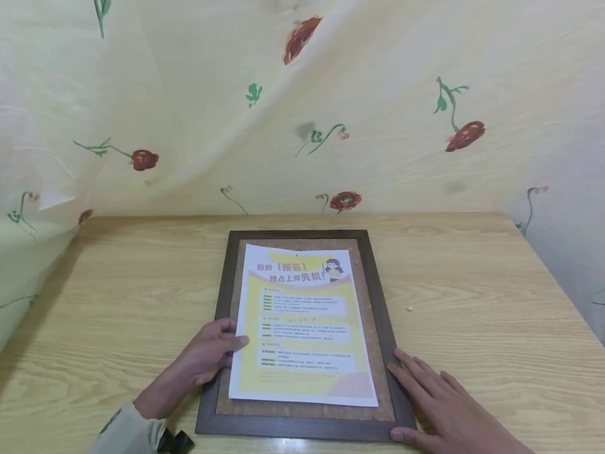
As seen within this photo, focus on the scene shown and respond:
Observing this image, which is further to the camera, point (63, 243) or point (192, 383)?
point (63, 243)

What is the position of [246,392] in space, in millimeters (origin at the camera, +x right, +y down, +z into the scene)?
(-80, 259, 414)

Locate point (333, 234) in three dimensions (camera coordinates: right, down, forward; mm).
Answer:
(65, 17, 659)

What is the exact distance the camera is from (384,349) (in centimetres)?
48.8

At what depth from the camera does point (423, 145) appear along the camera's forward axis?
57.3 cm

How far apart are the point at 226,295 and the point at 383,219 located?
0.400 metres

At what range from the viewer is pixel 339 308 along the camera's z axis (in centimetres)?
53.6

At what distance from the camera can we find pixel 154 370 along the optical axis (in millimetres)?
462

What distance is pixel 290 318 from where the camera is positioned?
0.515m

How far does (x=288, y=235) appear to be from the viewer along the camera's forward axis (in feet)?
2.151

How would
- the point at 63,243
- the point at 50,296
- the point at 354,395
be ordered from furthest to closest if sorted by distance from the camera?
the point at 63,243 → the point at 50,296 → the point at 354,395

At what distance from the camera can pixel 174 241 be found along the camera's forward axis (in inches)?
25.57

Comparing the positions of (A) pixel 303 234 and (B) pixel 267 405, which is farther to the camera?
(A) pixel 303 234

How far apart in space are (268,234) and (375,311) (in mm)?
272

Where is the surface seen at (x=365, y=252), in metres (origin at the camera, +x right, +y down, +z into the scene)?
(0.125, 0.057, 0.620)

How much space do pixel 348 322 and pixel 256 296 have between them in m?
0.166

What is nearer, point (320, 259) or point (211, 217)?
point (320, 259)

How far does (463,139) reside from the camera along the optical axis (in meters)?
0.558

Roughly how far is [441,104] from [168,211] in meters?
0.608

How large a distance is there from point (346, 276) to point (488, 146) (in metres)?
0.358

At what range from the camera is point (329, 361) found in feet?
1.552

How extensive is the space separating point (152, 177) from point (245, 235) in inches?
9.45

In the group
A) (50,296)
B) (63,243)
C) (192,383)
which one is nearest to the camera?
(192,383)
